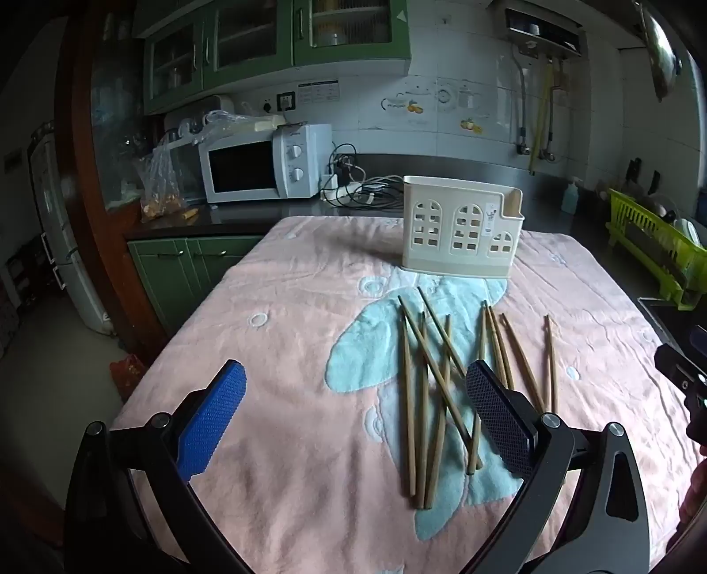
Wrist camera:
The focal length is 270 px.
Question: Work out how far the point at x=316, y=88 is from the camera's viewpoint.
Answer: 926 mm.

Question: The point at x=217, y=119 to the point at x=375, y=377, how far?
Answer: 964 mm.

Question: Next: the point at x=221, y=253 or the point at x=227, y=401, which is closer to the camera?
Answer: The point at x=227, y=401.

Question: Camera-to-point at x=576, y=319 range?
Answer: 311 mm.

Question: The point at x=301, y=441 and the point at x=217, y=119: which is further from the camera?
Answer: The point at x=217, y=119.

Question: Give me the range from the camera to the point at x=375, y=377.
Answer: 266 mm.

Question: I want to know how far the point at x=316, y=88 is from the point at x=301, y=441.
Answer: 1212 mm.

